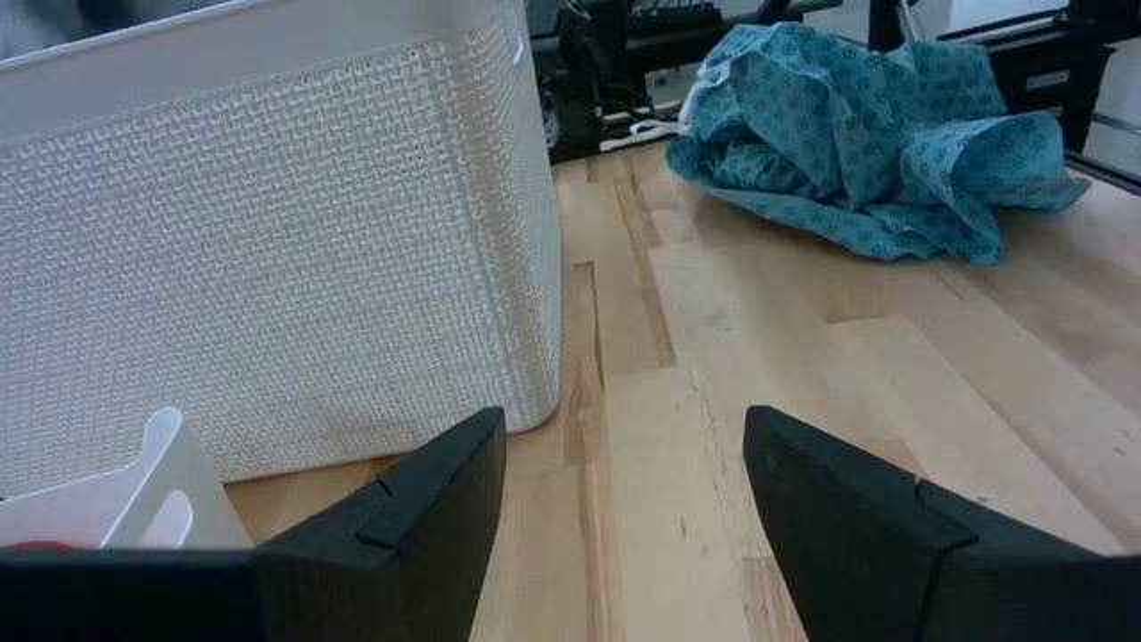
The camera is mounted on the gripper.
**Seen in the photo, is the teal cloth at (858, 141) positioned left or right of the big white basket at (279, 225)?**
right

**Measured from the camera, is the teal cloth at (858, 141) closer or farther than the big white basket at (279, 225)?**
farther

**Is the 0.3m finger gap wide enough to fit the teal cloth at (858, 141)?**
Yes

